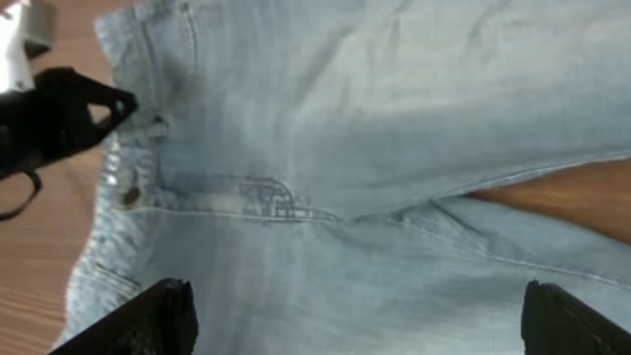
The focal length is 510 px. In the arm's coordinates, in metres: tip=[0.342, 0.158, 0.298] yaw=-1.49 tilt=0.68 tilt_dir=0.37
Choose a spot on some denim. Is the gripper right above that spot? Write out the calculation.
Denim: pixel (371, 79)
Going straight down, the gripper lands at: (451, 249)
Offset right in the picture ≈ -0.064 m
Offset up in the picture ≈ 0.141 m
Picture right, in the arm's axes = (cos(yaw), sin(yaw)) = (cos(-1.49), sin(-1.49)) = (0.081, -0.997)
Picture up, in the arm's axes = (-sin(yaw), cos(yaw)) = (0.997, 0.081)
Move = offset right × picture right + offset up × picture up = -0.064 × (0.081, -0.997) + 0.141 × (0.997, 0.081) = (0.135, 0.075) m
Target = tip + move = (0.342, 0.158) + (0.135, 0.075) = (0.477, 0.233) m
Length of the move = √(0.135² + 0.075²) = 0.154 m
Lined up (within 0.02 m)? 0.154 ≥ 0.02, so no
